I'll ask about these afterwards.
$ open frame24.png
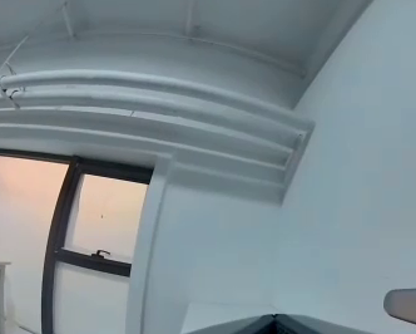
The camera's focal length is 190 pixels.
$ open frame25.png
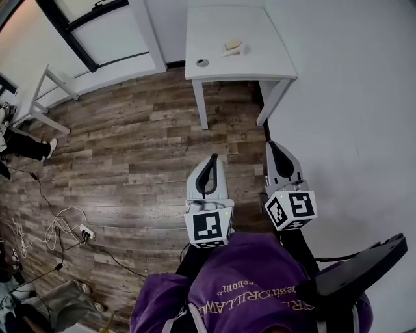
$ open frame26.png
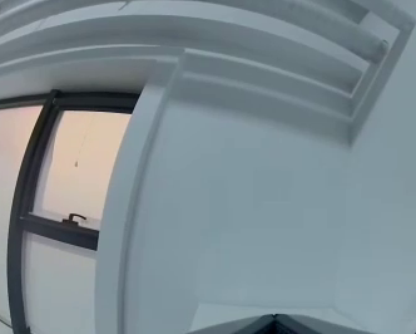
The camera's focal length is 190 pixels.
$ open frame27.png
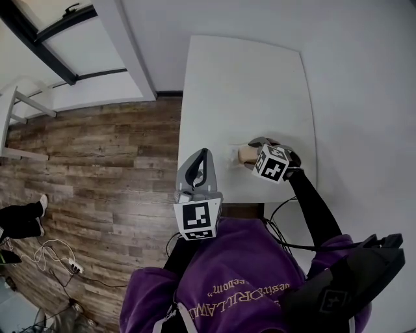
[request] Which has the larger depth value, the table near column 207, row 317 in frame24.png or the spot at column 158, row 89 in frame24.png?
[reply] The spot at column 158, row 89 in frame24.png
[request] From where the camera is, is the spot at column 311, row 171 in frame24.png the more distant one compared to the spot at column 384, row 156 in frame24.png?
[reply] Yes
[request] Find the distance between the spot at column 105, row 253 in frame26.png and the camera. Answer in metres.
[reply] 0.73 m
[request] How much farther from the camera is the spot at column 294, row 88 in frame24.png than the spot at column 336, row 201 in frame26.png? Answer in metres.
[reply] 1.27 m
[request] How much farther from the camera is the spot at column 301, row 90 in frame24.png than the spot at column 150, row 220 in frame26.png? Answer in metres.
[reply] 1.22 m
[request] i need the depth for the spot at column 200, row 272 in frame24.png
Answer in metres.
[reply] 1.28 m
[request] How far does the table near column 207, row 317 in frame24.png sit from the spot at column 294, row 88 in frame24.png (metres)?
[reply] 2.31 m
